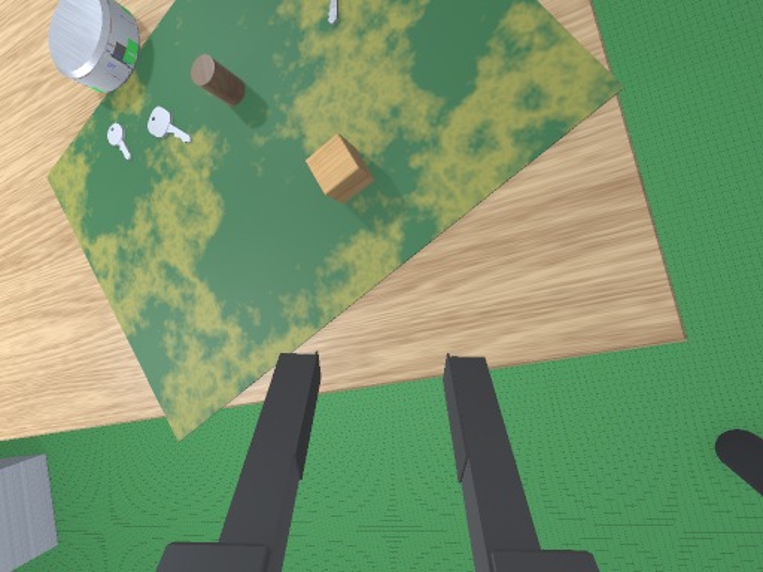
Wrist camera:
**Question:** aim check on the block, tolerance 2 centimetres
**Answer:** Nope.

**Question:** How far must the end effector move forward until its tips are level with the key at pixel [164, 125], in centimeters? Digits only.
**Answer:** 26.2

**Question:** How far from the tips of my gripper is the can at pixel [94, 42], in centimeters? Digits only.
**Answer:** 40.3

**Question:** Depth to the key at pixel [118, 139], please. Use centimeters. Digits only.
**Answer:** 36.2

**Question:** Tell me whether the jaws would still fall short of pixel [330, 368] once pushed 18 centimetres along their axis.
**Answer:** Nope.

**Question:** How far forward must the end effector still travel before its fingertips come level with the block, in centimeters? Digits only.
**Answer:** 14.7

